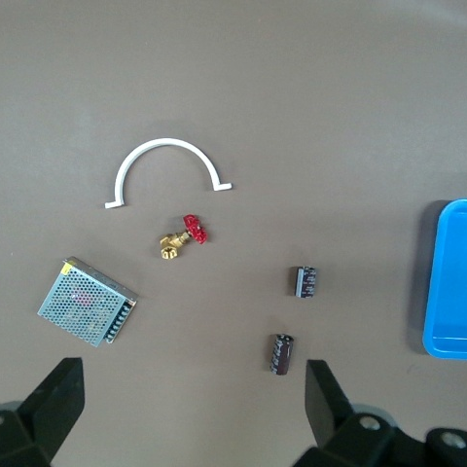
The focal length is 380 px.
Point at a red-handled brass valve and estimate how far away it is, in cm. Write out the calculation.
Location: (172, 242)
Edges: (161, 246), (202, 226)
Apparent size = √((202 - 161)² + (246 - 226)²) = 46 px
True size ≈ 7.4 cm
Distance from the camera = focal length × true size / apparent size = 380 × 7.4 / 46 = 61.1 cm
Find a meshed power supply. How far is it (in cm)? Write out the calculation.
Location: (86, 304)
Edges: (54, 284), (123, 324)
Apparent size = √((123 - 54)² + (324 - 284)²) = 80 px
True size ≈ 12.6 cm
Distance from the camera = focal length × true size / apparent size = 380 × 12.6 / 80 = 59.9 cm
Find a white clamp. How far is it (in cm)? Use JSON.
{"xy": [166, 141], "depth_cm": 58.2}
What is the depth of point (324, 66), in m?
0.583
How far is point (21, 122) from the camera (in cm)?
59.0
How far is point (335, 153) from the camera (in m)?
0.602
